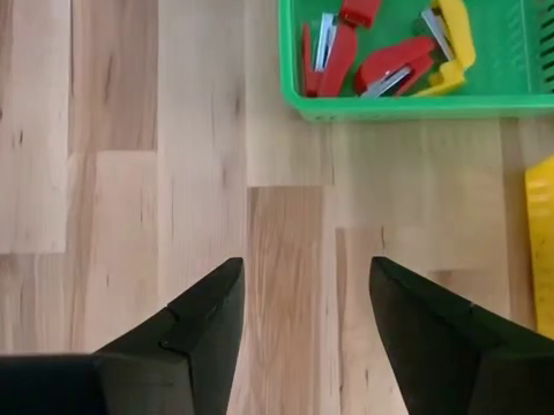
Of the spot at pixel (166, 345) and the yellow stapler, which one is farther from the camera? the yellow stapler
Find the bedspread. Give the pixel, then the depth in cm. not in view
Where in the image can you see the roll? not in the image
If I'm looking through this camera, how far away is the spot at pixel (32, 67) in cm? approx. 18.5 cm
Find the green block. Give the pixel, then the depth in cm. not in view
